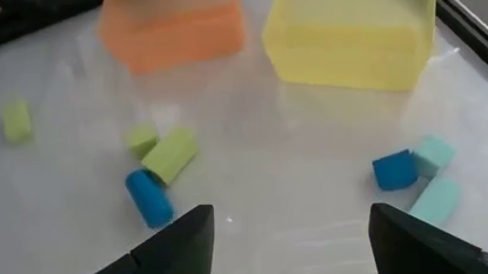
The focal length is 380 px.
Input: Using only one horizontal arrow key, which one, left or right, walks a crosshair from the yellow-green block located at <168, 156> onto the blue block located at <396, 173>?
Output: right
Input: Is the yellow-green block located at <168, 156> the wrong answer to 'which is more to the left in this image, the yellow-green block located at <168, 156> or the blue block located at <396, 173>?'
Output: no
